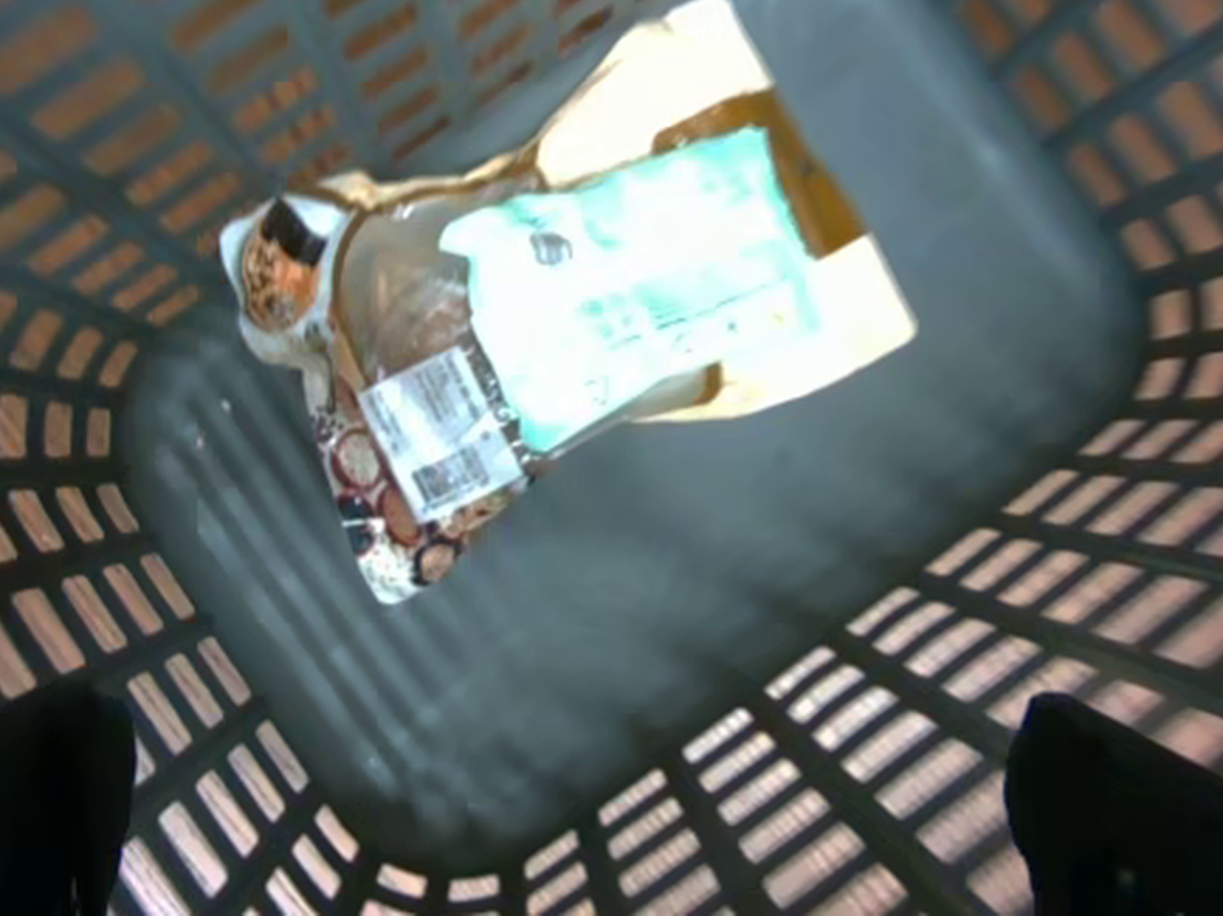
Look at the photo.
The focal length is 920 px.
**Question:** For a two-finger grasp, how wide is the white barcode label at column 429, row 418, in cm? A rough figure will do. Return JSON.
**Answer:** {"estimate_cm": 4}

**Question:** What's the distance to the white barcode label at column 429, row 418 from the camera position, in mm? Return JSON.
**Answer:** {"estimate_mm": 303}

